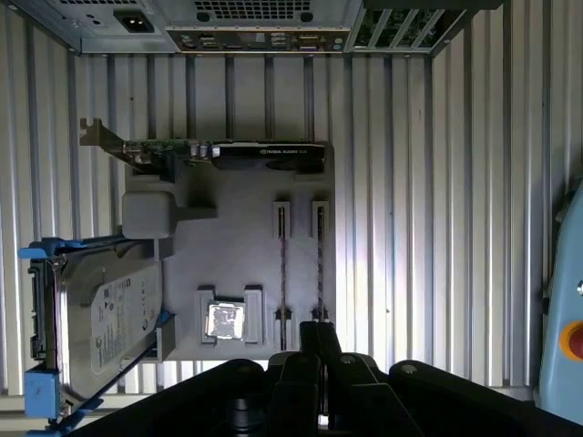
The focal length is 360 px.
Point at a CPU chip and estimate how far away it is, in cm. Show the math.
Position in the image: (226, 320)
Opposite edges: (206, 319), (244, 321)
Apparent size = √((244 − 206)² + (321 − 319)²) = 38 px
Physical size ≈ 3.7 cm
Depth = focal length × physical size ÷ apparent size = 360 × 3.7 ÷ 38 = 35.1 cm
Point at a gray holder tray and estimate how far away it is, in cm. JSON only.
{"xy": [237, 236], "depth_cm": 35.3}
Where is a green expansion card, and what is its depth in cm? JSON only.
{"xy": [228, 155], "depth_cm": 27.6}
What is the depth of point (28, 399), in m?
0.204
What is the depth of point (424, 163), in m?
0.359
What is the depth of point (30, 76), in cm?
35.1
